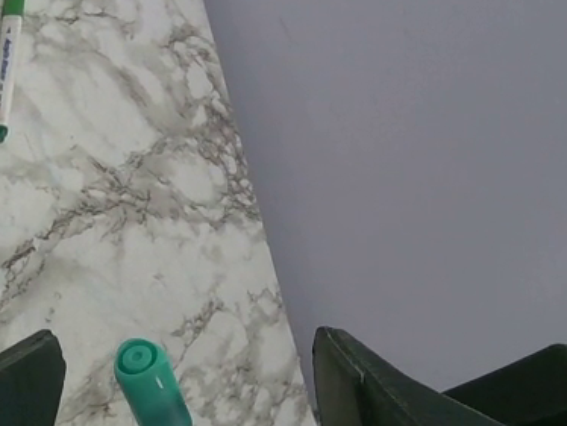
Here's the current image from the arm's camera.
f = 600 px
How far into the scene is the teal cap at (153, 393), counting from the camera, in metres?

Around 0.130 metres

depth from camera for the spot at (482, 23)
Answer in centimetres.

Around 66.1 centimetres

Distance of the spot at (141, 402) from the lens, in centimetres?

Around 13.0 centimetres

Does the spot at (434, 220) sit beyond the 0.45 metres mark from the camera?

Yes

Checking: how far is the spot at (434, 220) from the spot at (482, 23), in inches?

Around 8.3 inches

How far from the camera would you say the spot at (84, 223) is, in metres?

Around 0.417 metres

